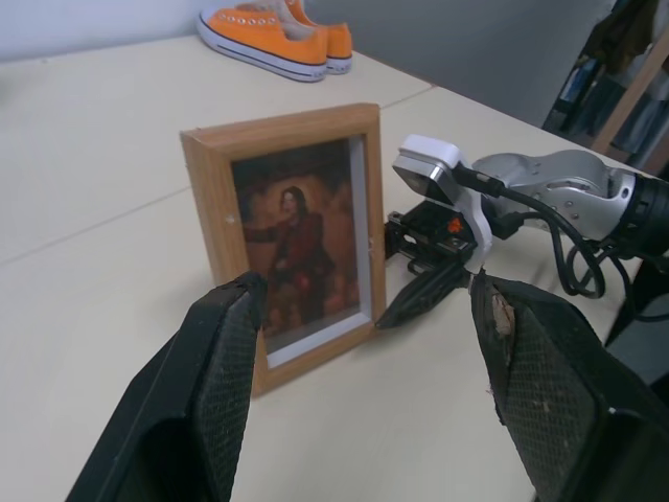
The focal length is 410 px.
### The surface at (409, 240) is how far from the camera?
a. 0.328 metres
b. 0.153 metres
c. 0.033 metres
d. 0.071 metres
a

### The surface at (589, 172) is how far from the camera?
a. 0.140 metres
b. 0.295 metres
b

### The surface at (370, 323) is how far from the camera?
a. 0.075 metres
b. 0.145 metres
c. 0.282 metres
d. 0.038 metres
c

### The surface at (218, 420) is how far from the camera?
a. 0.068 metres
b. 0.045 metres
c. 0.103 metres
a

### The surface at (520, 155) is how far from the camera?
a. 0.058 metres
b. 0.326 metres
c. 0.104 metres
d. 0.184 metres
b

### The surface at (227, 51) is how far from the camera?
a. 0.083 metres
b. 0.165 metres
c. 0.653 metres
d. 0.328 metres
c

